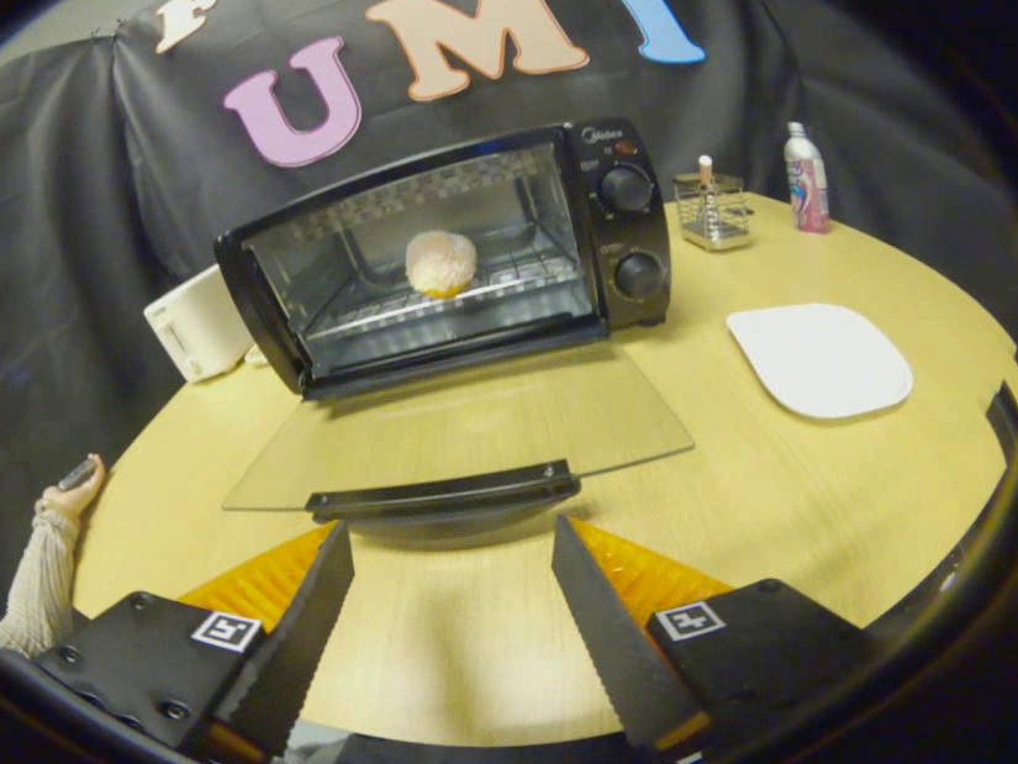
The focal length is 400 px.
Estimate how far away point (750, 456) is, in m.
0.190
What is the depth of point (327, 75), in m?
0.547
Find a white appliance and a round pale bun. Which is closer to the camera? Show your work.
White appliance: at (198, 322), depth ≈ 51.6 cm
Round pale bun: at (441, 263), depth ≈ 31.1 cm
Comparison: 31.1 < 51.6
Answer: round pale bun
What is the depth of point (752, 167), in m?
0.574
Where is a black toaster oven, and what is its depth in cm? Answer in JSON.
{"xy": [629, 230], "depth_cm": 25.8}
